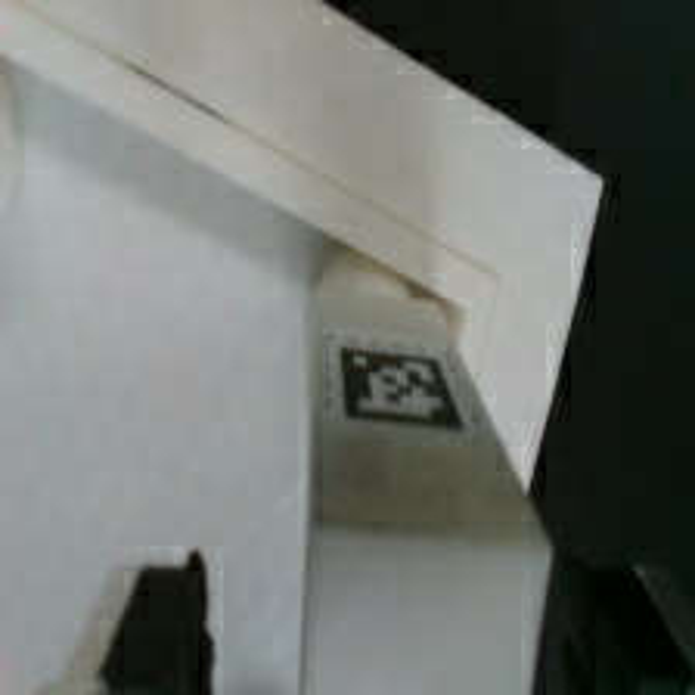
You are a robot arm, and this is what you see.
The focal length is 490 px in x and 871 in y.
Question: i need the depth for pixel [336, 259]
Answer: Roughly 14 centimetres from the viewpoint.

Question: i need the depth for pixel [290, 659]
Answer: Roughly 17 centimetres from the viewpoint.

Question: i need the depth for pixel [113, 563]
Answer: Roughly 16 centimetres from the viewpoint.

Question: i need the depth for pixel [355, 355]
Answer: Roughly 10 centimetres from the viewpoint.

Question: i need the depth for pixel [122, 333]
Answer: Roughly 15 centimetres from the viewpoint.

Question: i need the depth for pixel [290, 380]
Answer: Roughly 16 centimetres from the viewpoint.

